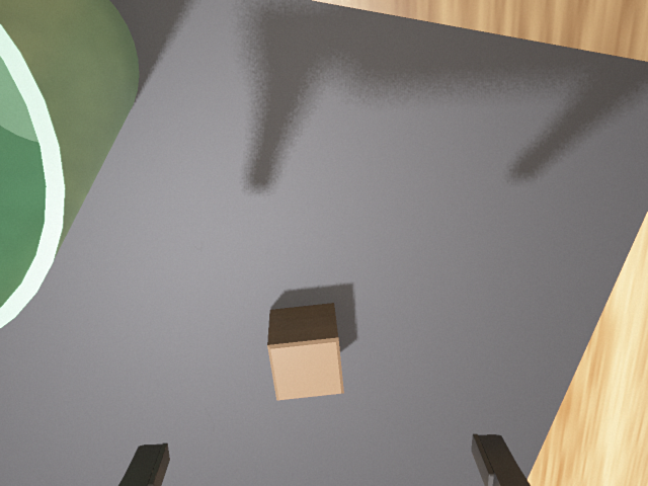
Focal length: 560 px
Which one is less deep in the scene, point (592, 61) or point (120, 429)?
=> Point (592, 61)
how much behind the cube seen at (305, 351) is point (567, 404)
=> 5.5 centimeters
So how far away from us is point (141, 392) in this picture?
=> 24.7 centimeters
